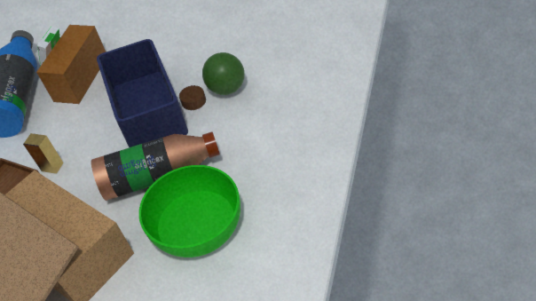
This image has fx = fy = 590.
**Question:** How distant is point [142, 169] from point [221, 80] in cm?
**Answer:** 16.5 centimetres

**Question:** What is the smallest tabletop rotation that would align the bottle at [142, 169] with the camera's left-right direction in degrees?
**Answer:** 17°

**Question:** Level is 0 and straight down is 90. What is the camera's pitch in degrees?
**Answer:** 48°

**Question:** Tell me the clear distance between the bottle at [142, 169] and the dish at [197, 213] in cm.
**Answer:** 0.5 centimetres

